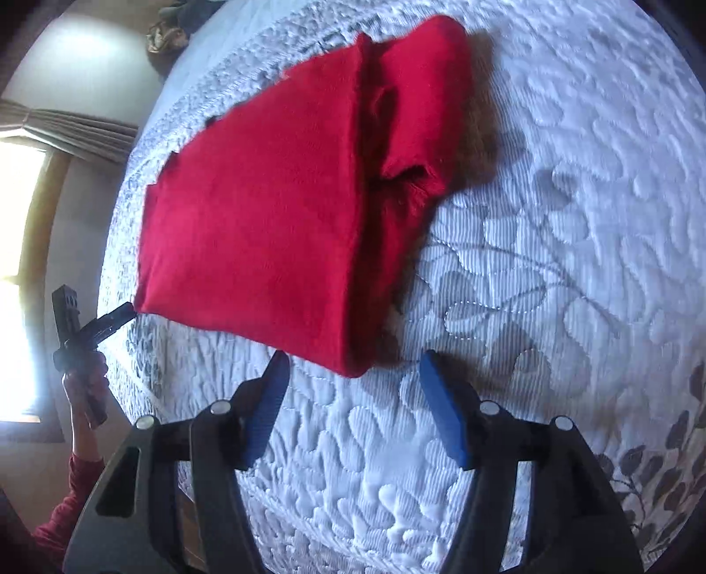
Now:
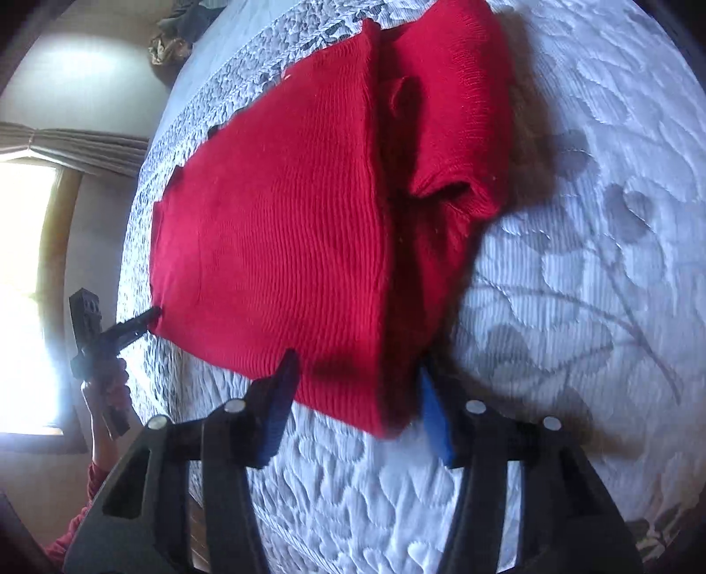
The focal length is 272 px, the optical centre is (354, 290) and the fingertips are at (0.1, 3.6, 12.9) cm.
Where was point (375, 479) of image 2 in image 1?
[345, 422]
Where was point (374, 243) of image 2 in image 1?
[353, 217]
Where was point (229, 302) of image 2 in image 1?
[222, 268]
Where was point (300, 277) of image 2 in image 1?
[287, 247]
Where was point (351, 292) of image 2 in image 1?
[332, 257]
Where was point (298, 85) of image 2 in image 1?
[295, 87]
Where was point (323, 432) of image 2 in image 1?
[301, 378]
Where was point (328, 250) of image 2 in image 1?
[313, 224]
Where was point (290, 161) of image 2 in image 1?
[286, 149]
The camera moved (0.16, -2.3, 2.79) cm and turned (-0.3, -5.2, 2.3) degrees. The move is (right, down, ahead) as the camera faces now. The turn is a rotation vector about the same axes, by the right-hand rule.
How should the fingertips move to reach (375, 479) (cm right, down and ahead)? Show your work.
In image 1: (345, 422)
Lens distortion: too large to triangulate
Depth ≈ 11.0 cm
Right of the camera ≈ 1.0 cm
Down from the camera ≈ 9.4 cm
Offset = (right, down, depth) - fingertips = (1.0, 9.4, 11.0) - (0.1, 3.6, 12.9) = (0.9, 5.8, -1.9) cm
Between the fingers? no
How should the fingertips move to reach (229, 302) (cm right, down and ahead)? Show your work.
In image 1: (222, 268)
Lens distortion: too large to triangulate
Depth ≈ 18.4 cm
Right of the camera ≈ -9.2 cm
Down from the camera ≈ 0.9 cm
Offset = (right, down, depth) - fingertips = (-9.2, 0.9, 18.4) - (0.1, 3.6, 12.9) = (-9.3, -2.7, 5.5) cm
Between the fingers? no
